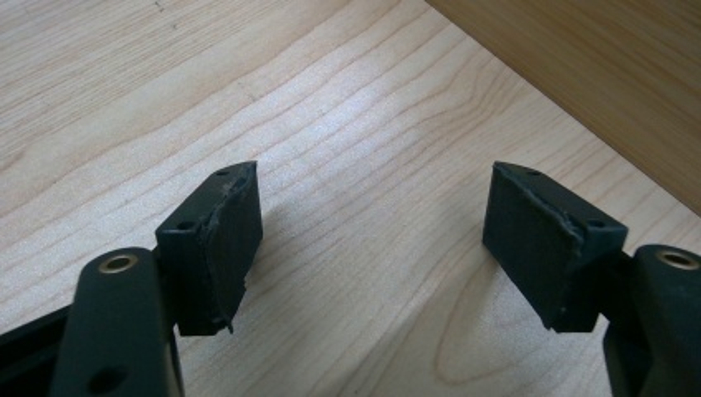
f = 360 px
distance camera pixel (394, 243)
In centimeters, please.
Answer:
About 10.3 cm
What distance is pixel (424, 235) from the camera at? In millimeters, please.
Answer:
About 104 mm
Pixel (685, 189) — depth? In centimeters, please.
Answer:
About 10.5 cm
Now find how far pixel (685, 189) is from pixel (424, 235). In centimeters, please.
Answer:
About 7.9 cm
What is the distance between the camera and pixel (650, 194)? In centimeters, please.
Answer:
About 11.0 cm
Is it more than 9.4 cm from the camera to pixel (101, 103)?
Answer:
Yep
